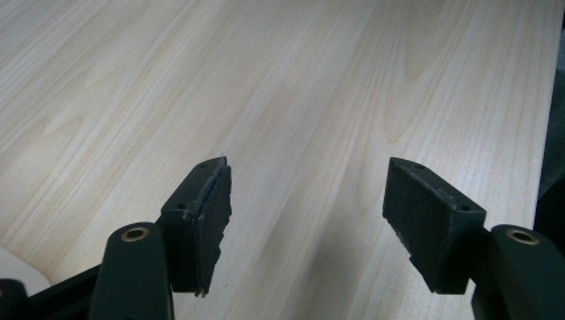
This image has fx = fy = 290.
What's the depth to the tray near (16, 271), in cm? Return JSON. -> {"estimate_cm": 13.4}
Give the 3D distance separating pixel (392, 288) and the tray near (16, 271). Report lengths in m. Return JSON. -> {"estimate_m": 0.171}
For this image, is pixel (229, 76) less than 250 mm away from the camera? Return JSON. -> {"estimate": true}
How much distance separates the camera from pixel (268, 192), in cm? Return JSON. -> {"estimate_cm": 14.3}
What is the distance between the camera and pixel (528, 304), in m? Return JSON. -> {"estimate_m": 0.048}
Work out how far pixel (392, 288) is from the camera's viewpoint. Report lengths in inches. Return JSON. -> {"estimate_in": 4.8}
